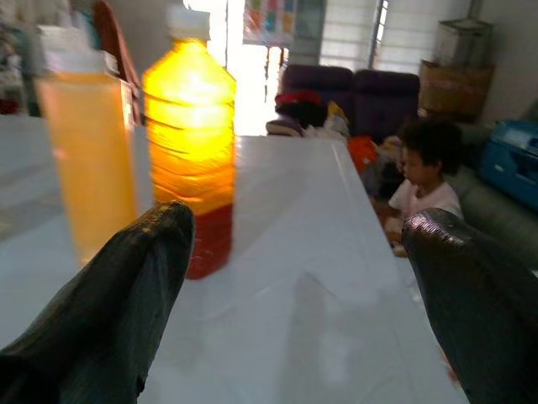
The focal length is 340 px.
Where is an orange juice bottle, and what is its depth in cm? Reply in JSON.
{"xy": [189, 92], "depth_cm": 22.5}
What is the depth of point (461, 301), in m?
0.072
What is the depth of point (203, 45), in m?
0.228
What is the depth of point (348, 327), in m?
0.251
